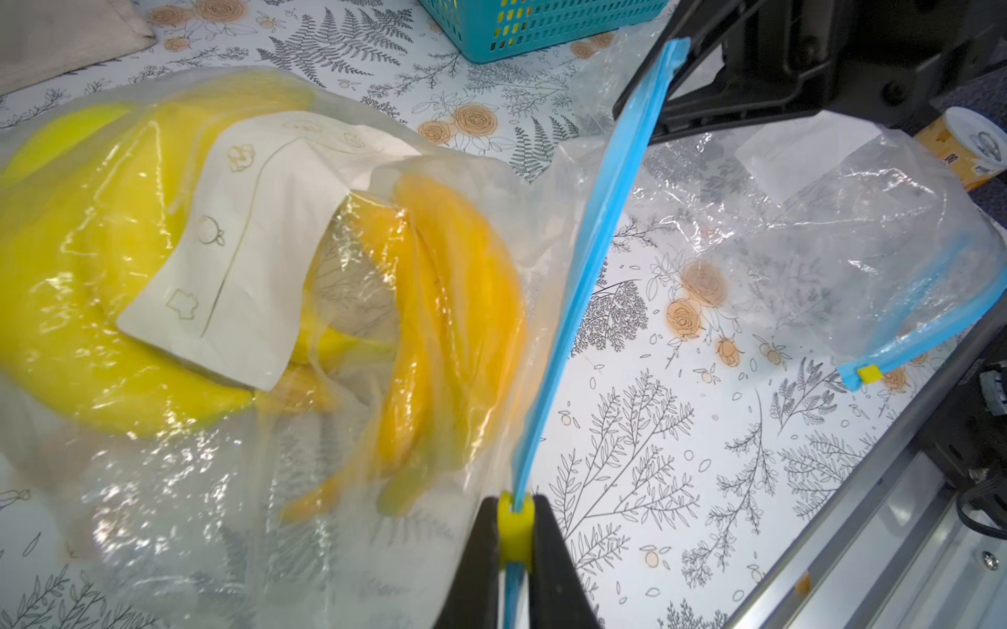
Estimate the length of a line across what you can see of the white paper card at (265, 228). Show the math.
Physical size ≈ 13.3 cm
Edge pixels: (185, 358), (334, 119)
Apparent size = √((334 − 185)² + (358 − 119)²) = 282 px
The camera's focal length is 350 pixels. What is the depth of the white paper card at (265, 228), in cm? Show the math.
Depth = focal length × physical size / apparent size = 350 × 13.3 / 282 = 16.5 cm
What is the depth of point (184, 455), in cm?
17.4
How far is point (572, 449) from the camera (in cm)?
21.5
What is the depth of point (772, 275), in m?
0.303
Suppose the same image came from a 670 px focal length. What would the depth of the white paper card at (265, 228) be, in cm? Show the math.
Depth = focal length × physical size / apparent size = 670 × 13.3 / 282 = 31.6 cm
